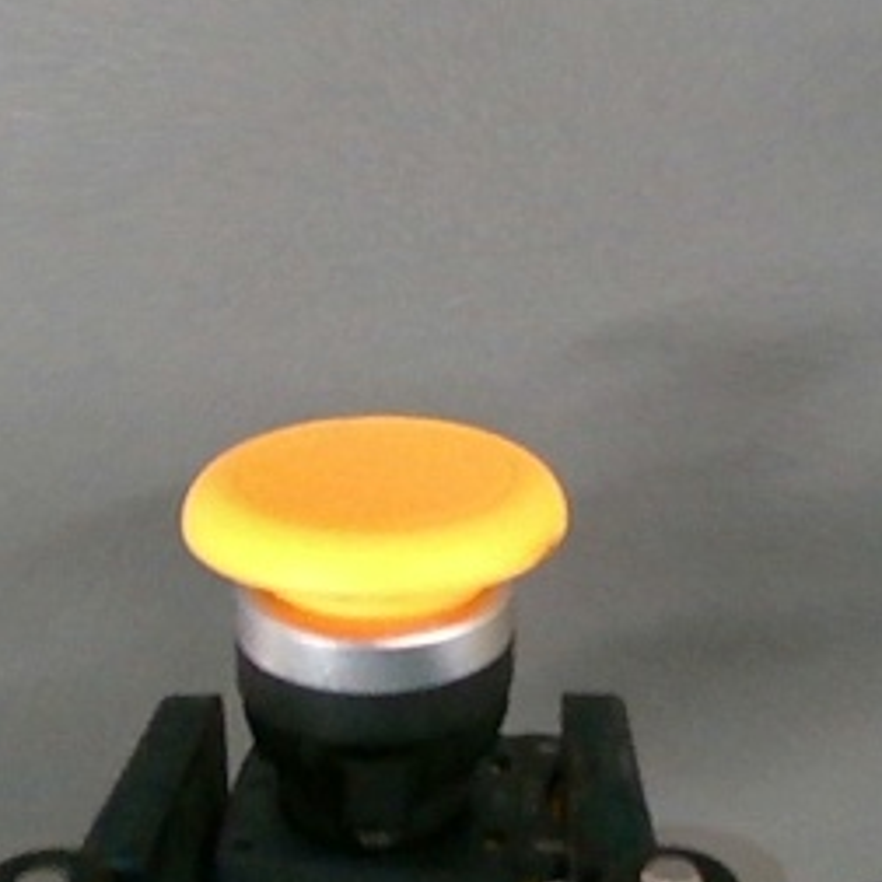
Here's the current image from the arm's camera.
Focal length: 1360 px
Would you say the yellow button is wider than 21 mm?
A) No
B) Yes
B) Yes
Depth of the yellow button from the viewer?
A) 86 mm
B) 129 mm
B) 129 mm
